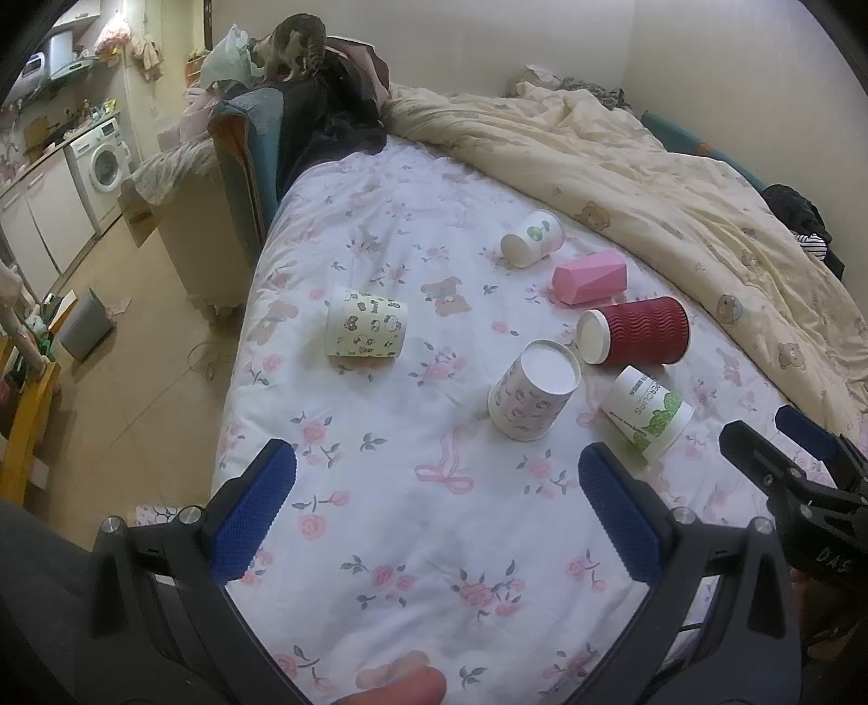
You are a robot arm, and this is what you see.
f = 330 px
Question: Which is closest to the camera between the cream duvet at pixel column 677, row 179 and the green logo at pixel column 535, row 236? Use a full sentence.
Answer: Weighing the cream duvet at pixel column 677, row 179 against the green logo at pixel column 535, row 236 for camera distance, the nearer is the green logo.

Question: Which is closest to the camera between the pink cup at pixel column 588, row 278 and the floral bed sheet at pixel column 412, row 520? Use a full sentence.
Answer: Weighing the pink cup at pixel column 588, row 278 against the floral bed sheet at pixel column 412, row 520 for camera distance, the nearer is the floral bed sheet.

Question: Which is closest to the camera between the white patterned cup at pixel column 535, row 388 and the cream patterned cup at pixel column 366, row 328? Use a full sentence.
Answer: Weighing the white patterned cup at pixel column 535, row 388 against the cream patterned cup at pixel column 366, row 328 for camera distance, the nearer is the white patterned cup.

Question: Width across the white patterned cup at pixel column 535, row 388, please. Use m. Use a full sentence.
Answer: The real-world width of the white patterned cup at pixel column 535, row 388 is close to 0.06 m.

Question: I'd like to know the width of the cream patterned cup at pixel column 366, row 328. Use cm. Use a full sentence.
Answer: The breadth of the cream patterned cup at pixel column 366, row 328 is about 7 cm.

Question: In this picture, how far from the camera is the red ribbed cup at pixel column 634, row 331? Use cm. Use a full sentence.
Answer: The camera sees the red ribbed cup at pixel column 634, row 331 at a depth of 31 cm.

